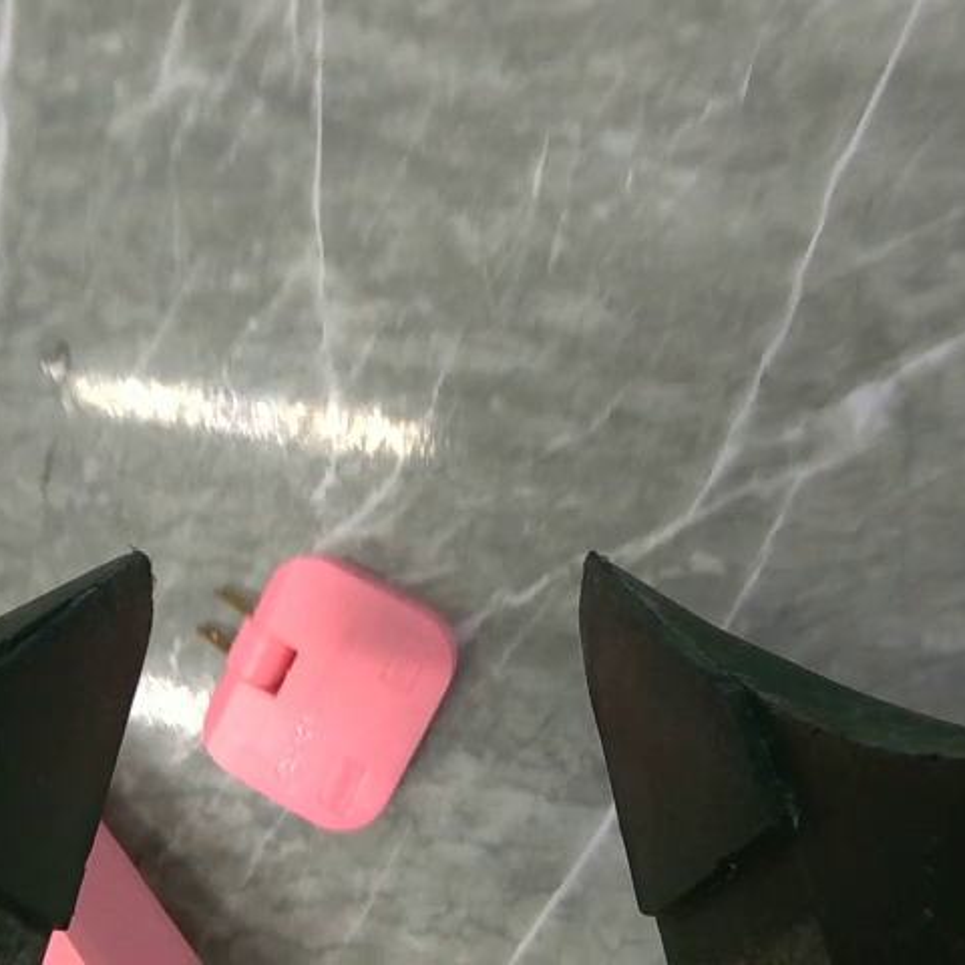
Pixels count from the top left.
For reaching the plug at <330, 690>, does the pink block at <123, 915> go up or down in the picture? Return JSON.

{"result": "up"}

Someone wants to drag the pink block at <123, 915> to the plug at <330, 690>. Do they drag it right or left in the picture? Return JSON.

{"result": "right"}

